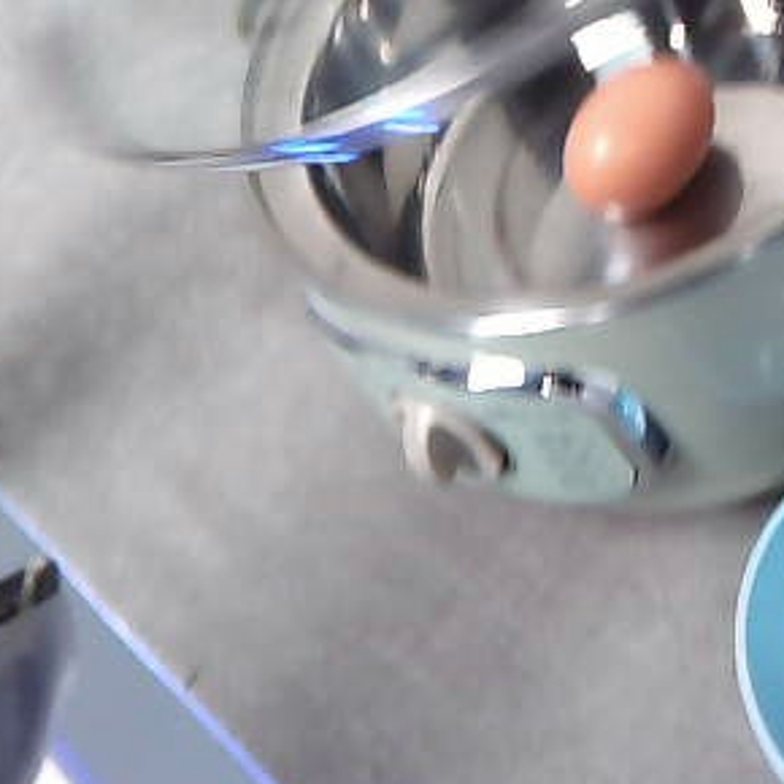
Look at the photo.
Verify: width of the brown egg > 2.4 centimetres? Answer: yes
